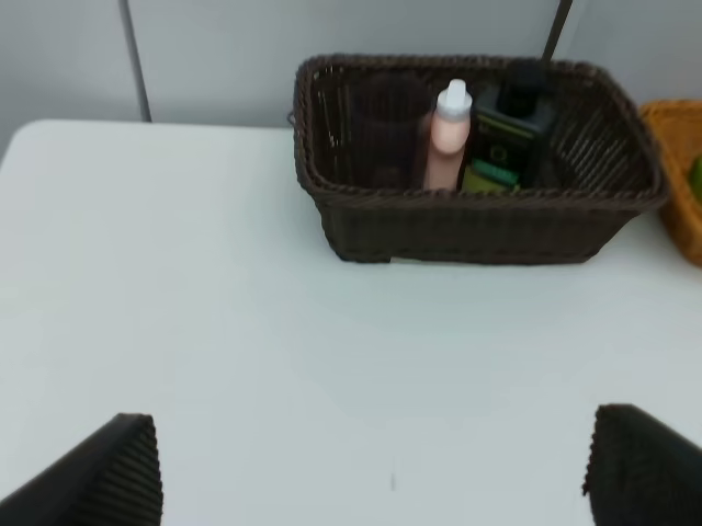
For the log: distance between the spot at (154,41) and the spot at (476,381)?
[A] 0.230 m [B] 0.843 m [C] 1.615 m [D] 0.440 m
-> D
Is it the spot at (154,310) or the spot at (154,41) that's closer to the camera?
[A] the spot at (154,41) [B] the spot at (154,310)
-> B
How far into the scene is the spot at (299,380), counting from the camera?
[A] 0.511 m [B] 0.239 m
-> A
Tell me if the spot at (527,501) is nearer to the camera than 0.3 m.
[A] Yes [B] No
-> B
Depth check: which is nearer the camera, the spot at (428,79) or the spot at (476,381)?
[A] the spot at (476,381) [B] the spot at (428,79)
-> A
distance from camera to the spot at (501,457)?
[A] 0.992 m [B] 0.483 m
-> B
